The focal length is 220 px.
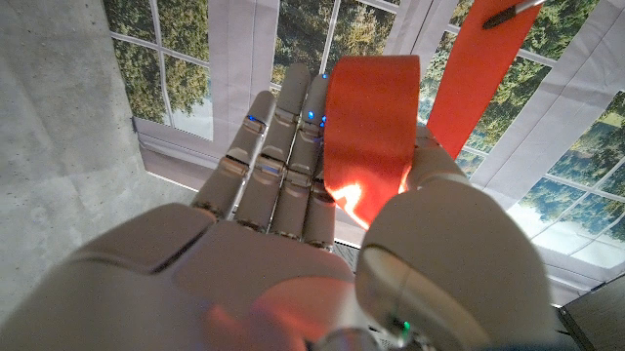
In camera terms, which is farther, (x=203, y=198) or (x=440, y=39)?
(x=440, y=39)

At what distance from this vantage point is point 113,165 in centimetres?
71.9

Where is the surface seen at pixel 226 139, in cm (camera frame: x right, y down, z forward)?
(-26.5, -11.7, 63.7)

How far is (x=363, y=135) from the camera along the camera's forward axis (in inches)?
3.82

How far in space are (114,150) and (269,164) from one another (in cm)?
87.5

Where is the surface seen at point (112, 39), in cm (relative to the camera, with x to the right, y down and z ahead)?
(-49.3, -32.2, 52.6)

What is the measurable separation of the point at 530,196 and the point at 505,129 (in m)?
0.215

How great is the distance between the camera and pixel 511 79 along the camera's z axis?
0.456m

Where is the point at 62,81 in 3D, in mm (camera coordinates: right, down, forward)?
(-615, -228, 526)

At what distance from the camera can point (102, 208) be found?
72.0cm

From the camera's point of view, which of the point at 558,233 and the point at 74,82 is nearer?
the point at 74,82

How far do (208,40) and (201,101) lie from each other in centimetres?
14.5

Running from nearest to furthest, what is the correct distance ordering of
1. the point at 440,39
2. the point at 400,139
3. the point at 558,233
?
the point at 400,139 → the point at 440,39 → the point at 558,233

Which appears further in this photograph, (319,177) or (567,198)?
(567,198)

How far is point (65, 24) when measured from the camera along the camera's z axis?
505mm

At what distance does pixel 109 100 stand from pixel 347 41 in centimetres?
71.2

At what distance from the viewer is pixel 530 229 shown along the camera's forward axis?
0.633 meters

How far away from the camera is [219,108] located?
58.8 centimetres

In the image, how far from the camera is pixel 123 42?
1.734 ft

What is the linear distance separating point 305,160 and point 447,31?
1.595 feet

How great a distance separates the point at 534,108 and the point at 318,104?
0.604 m

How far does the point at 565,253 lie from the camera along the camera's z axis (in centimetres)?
65.7

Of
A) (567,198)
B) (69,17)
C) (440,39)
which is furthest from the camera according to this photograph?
(567,198)
